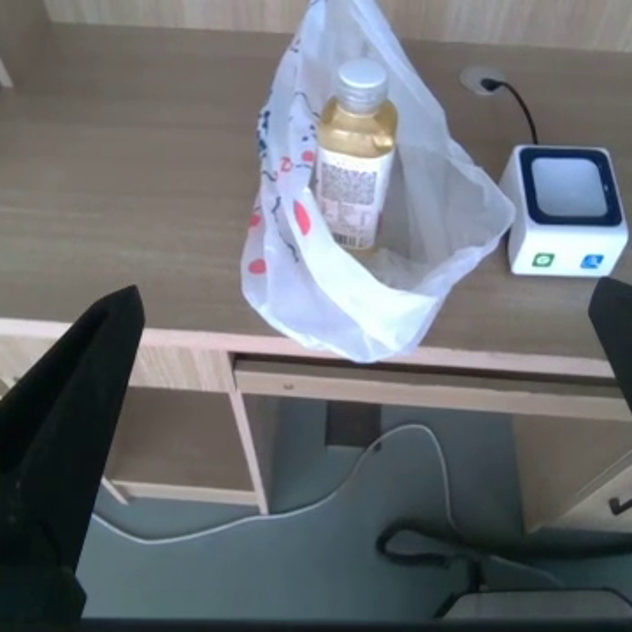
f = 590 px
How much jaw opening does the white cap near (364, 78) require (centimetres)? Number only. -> 3.4
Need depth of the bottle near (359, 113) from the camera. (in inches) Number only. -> 16.3
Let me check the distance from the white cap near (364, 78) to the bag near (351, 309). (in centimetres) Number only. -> 16.1
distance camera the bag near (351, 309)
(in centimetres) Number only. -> 42.6
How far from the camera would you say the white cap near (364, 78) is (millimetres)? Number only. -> 401
